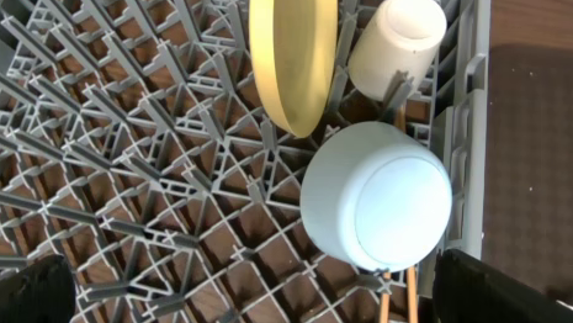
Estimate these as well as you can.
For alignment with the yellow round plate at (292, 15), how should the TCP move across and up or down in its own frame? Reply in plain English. 38 mm right and 11 mm up to line up with the yellow round plate.
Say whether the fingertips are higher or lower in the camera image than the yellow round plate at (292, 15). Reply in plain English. The fingertips are lower in the camera image.
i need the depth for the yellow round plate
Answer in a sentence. It's about 343 mm away.
